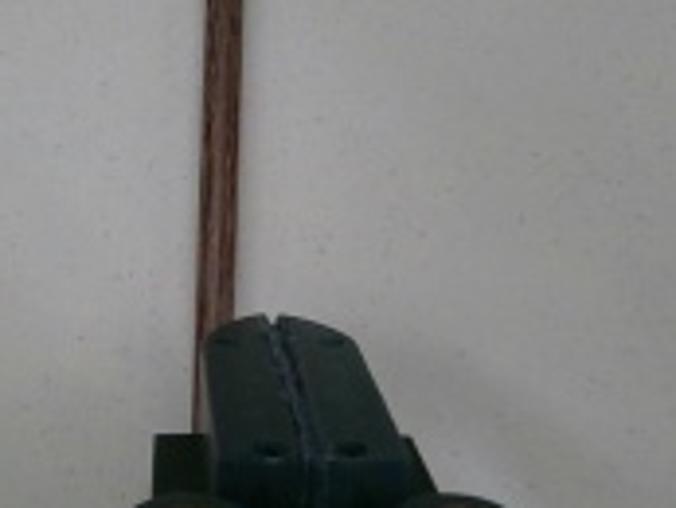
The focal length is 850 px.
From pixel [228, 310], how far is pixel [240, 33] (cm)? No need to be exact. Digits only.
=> 5
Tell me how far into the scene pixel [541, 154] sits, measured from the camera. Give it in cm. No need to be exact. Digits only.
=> 14
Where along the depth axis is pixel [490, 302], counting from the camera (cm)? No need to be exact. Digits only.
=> 13
